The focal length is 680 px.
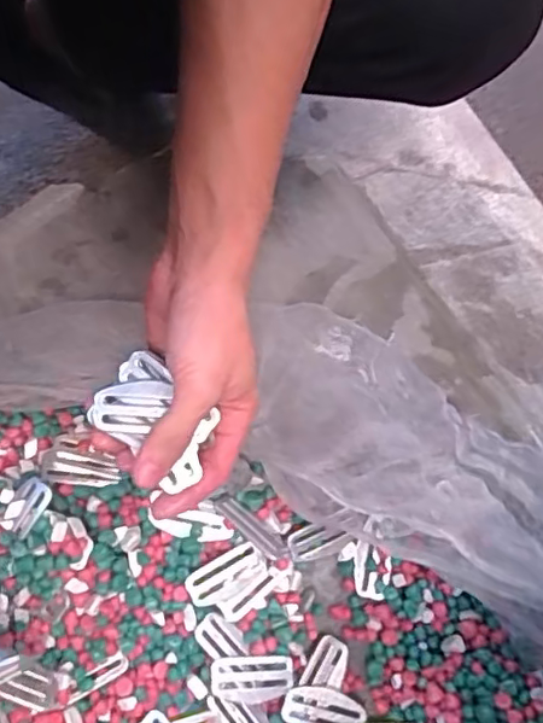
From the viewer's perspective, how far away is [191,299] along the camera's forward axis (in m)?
0.351

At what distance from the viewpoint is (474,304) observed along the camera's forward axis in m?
0.572

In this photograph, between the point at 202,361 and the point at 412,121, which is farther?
the point at 412,121

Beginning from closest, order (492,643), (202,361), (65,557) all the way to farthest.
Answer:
(202,361)
(65,557)
(492,643)

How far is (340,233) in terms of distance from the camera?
0.568 m

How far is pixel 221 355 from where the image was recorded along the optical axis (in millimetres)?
345

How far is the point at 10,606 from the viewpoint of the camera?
0.441 metres

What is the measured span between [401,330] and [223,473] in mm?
241

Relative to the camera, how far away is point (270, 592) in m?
0.491

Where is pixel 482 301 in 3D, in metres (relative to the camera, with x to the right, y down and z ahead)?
(0.170, -0.050, 0.574)

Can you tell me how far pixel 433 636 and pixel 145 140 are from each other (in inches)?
21.02

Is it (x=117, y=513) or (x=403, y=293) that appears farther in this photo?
(x=403, y=293)

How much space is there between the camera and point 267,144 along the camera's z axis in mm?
347

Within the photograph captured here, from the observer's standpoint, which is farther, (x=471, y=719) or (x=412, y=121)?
(x=412, y=121)

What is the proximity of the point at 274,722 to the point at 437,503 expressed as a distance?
190 millimetres

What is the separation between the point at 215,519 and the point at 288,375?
12.1 centimetres

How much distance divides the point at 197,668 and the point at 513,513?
22.9cm

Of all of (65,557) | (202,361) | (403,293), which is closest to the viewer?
(202,361)

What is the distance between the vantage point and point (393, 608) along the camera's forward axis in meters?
0.505

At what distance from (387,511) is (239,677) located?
15.4 centimetres

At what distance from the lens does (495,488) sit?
44.6cm

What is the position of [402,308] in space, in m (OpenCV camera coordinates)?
(0.104, -0.043, 0.562)

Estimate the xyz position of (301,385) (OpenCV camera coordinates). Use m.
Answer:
(0.019, 0.016, 0.464)
